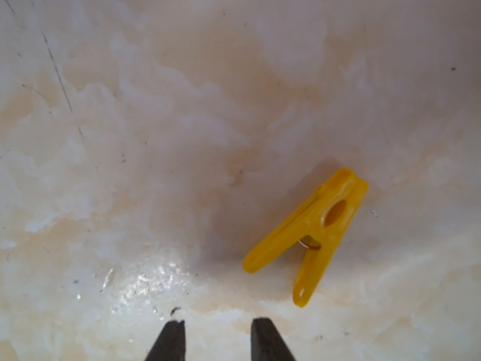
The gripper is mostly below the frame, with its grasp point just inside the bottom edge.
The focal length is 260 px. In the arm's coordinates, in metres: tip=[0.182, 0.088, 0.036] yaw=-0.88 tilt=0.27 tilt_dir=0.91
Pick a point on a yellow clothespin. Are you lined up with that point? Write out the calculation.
Yellow clothespin: at (316, 224)
Spot straight below the gripper: (227, 294)
Offset right in the image ≈ 0.035 m
Offset up in the image ≈ 0.036 m
Image right, in the arm's axes = (cos(yaw), sin(yaw)) = (cos(-0.88), sin(-0.88)) = (0.637, -0.771)
Image up, in the arm's axes = (-sin(yaw), cos(yaw)) = (0.771, 0.637)
Move = offset right × image right + offset up × image up = 0.035 × (0.637, -0.771) + 0.036 × (0.771, 0.637) = (0.050, -0.004) m
New position = tip + move = (0.182, 0.088) + (0.050, -0.004) = (0.232, 0.084) m
Distance to move = √(0.050² + (-0.004)²) = 0.050 m
Lined up (within 0.02 m)? 0.050 ≥ 0.02, so no
